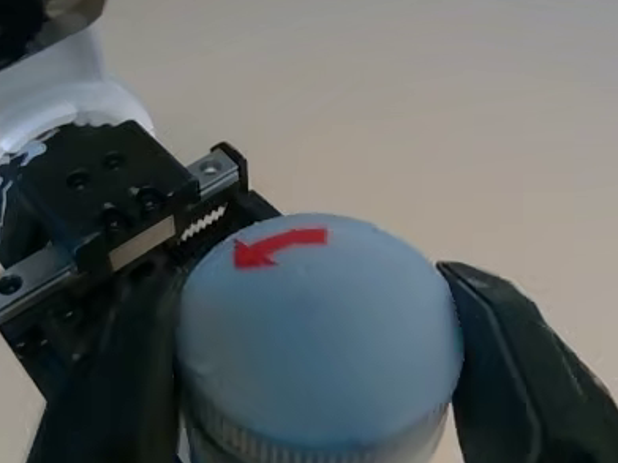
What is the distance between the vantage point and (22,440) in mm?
291

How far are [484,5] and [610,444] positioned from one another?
70.4 cm

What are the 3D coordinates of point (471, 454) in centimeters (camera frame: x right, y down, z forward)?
(2.7, 3.7, 10.3)

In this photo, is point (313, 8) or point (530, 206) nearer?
point (530, 206)

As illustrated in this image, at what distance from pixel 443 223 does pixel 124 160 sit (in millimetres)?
305

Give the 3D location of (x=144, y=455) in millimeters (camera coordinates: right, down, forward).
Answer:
(-22, 30, 80)

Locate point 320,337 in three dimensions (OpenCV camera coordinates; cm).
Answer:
(0.2, 1.8, 10.5)

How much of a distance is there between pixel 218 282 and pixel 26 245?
7.0 centimetres

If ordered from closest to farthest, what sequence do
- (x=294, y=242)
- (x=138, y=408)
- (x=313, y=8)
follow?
(x=138, y=408) → (x=294, y=242) → (x=313, y=8)

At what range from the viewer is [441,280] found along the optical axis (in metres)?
0.118

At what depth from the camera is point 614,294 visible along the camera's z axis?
38.6 cm

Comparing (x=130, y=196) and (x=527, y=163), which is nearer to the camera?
(x=130, y=196)

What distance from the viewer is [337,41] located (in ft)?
2.086

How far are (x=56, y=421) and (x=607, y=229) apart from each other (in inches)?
16.57

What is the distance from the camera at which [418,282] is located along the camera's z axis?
11.5 centimetres

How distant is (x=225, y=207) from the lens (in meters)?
0.175

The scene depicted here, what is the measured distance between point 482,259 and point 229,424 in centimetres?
33.1

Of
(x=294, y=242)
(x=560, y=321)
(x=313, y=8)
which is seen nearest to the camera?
(x=294, y=242)

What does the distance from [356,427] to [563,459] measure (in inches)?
1.13

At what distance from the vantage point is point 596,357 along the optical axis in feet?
1.144

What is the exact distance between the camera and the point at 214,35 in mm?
643

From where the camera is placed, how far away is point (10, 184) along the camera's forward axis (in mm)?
154

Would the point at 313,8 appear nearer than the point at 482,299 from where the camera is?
No
